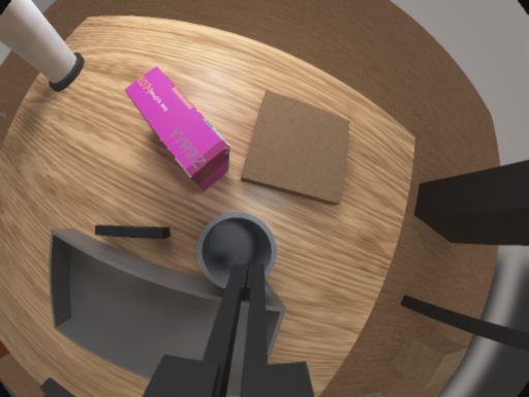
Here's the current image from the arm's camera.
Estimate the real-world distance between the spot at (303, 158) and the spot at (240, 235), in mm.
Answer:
124 millimeters
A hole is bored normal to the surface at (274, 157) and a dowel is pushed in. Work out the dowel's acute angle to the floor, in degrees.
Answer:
90°
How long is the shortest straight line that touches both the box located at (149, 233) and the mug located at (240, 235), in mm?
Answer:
46 millimeters
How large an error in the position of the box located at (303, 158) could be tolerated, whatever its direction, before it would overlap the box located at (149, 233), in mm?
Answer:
107 millimeters
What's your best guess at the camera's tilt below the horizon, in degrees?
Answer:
78°
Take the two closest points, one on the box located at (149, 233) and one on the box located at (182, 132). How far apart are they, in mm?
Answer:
62 millimeters
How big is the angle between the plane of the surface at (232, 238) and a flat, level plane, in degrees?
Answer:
0°
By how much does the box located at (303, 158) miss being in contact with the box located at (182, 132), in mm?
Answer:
17 millimeters
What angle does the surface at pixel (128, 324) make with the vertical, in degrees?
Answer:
90°
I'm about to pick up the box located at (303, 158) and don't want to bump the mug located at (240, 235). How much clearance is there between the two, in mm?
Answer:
42 millimeters
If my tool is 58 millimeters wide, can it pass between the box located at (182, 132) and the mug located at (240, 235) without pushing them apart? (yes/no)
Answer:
no
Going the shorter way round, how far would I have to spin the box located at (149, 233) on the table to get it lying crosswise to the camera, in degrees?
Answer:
1°
